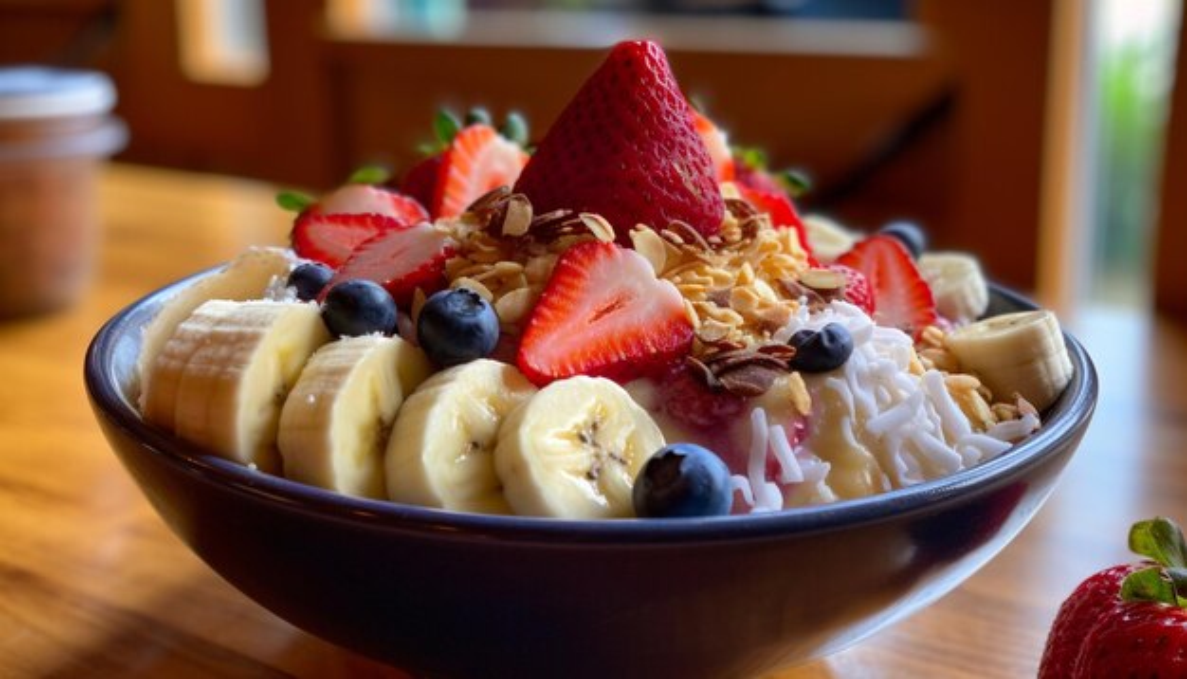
### At what distance from the camera does the strawberry half located at <626, 150> appear (centimeters)?
43.0

### Would you mind estimating how wide the banana slice located at <232, 376> is (centimeters)?
3.3

### Does the strawberry half located at <626, 150> fit in 6 centimetres of space side to side?
Yes

### how long is the bowl rim located at <569, 533> actually, not in the image
Measure in centimeters.
16.2

### Teleop here, how wide is the blueberry located at <683, 484> so I can set the jaws (centimeters)?
1.6

